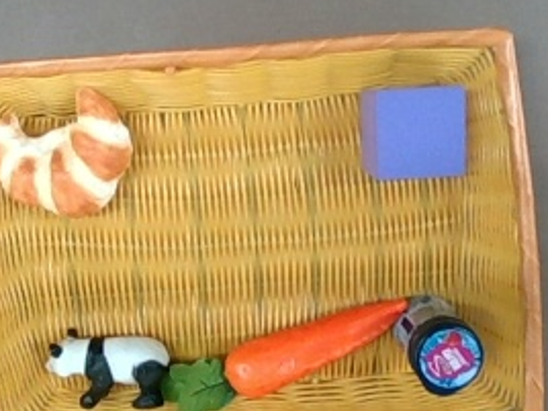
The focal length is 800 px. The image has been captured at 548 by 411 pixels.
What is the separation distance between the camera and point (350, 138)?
595 millimetres

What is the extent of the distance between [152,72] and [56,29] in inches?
3.93

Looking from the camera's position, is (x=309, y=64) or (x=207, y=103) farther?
(x=207, y=103)

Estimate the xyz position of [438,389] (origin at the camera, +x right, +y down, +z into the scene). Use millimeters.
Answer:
(110, 123, 534)

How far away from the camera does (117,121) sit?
554 mm

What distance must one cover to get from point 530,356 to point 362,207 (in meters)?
0.16

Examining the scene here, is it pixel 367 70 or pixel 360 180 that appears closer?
pixel 367 70

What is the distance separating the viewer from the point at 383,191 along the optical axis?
0.60 metres

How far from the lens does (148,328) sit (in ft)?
1.99

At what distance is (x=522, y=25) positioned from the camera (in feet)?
1.96

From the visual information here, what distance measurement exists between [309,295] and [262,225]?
64mm

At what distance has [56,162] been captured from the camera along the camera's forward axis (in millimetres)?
547

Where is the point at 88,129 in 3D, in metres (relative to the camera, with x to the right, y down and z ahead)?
(-0.128, -0.052, 0.545)

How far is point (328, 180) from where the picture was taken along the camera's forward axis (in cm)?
59.8

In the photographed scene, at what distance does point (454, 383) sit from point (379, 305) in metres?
0.09

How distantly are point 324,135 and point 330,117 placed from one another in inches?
0.57

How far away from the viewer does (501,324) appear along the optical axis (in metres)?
0.58

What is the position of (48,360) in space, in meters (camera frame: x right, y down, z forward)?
(-0.171, 0.117, 0.596)

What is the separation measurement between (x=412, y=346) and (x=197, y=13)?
0.936 ft

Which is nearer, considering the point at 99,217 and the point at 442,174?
the point at 442,174

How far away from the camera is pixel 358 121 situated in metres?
0.59
